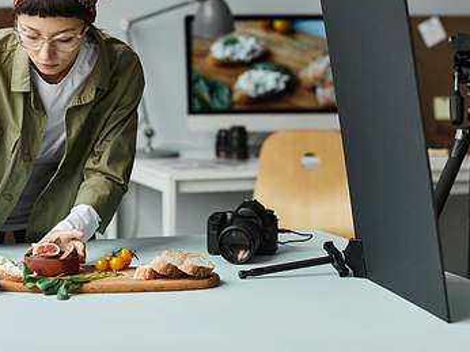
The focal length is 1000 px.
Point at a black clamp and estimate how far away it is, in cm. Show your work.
Location: (332, 258)
Edge pixels: (239, 273), (363, 256)
Span in the image = √((363 − 239)² + (273 − 256)²) = 125 px
True span ≈ 26.6 cm
Distance = focal length × true span / span in the image = 1000 × 26.6 / 125 = 212.8 cm
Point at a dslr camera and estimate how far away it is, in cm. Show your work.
Location: (242, 233)
Edge pixels: (207, 241), (276, 224)
Span in the image = √((276 − 207)² + (241 − 224)²) = 71 px
True span ≈ 16.2 cm
Distance = focal length × true span / span in the image = 1000 × 16.2 / 71 = 228.2 cm
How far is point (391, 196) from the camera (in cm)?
193.9
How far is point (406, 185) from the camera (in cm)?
187.8
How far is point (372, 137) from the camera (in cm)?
197.9
